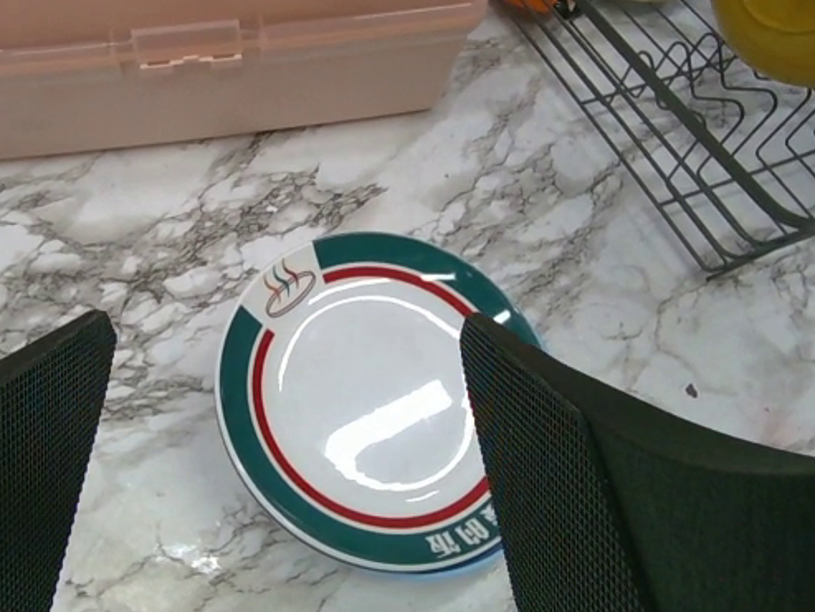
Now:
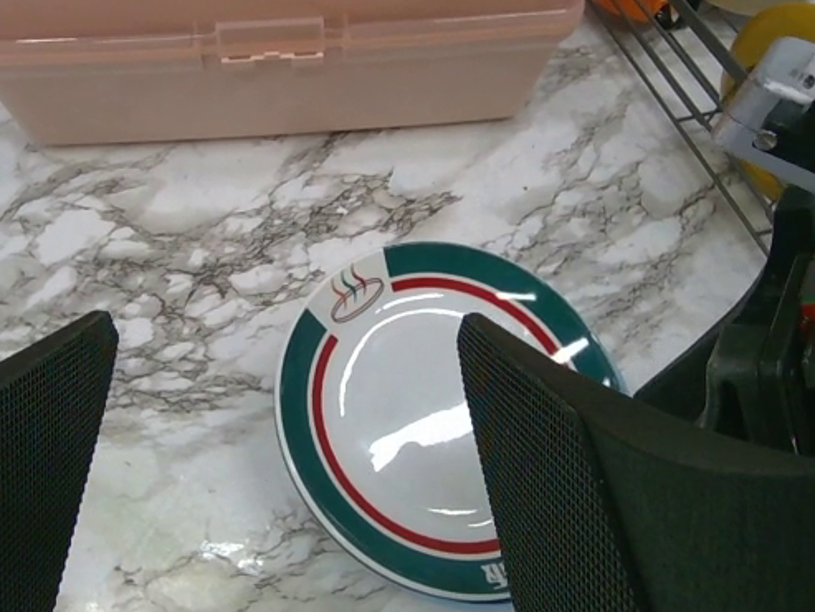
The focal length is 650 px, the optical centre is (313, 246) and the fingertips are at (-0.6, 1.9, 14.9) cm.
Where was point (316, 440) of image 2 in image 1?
[259, 433]
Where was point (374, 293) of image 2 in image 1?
[306, 286]
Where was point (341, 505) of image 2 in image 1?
[288, 494]
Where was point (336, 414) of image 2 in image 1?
[276, 406]
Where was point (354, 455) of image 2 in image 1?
[297, 445]
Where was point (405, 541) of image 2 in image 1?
[353, 522]
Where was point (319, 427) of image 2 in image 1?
[261, 420]
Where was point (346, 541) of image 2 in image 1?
[297, 529]
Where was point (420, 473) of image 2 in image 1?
[363, 456]
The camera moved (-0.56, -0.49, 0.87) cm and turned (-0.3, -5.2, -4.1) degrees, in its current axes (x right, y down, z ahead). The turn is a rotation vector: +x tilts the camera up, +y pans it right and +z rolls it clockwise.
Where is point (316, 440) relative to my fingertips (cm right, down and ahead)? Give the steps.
Same point in image 1: (259, 433)
Lens distortion: small
With the camera's turn undone = (259, 433) rotated by (0.3, 5.2, 4.1) degrees = (305, 426)
Disparity in y = 426 - 440 = -14 px
Pixels from centre = 426 - 246 = 180 px
Depth = (focal length * move down - pixels from centre * move ahead) / disparity = (650 * (-0.49) - 180 * 0.87) / (-14) = (-318.5 - 156.6) / (-14) = -475.1 / (-14) = 33.9 cm
Right of the camera = (x - centre x) * depth / focal length = (316 - 313) * 33.9 / 650 = 0.2 cm
Down from the camera = (y - centre y) * depth / focal length = (440 - 246) * 33.9 / 650 = 10.1 cm
Offset = (right, down, depth) - fingertips = (0.2, 10.1, 33.9) - (-0.6, 1.9, 14.9) = (0.8, 8.2, 19.0) cm
Would the fingertips close on that exact spot? no
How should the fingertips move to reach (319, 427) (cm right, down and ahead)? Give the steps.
Same point in image 1: (261, 420)
Lens distortion: small
With the camera's turn undone = (261, 420) rotated by (0.3, 5.2, 4.1) degrees = (308, 414)
Disparity in y = 414 - 427 = -13 px
Pixels from centre = 414 - 246 = 168 px
Depth = (focal length * move down - pixels from centre * move ahead) / disparity = (650 * (-0.49) - 168 * 0.87) / (-13) = (-318.5 - 146.16) / (-13) = -464.66 / (-13) = 35.7 cm
Right of the camera = (x - centre x) * depth / focal length = (319 - 313) * 35.7 / 650 = 0.3 cm
Down from the camera = (y - centre y) * depth / focal length = (427 - 246) * 35.7 / 650 = 9.9 cm
Offset = (right, down, depth) - fingertips = (0.3, 9.9, 35.7) - (-0.6, 1.9, 14.9) = (0.9, 8.0, 20.8) cm
Would the fingertips close on that exact spot? no
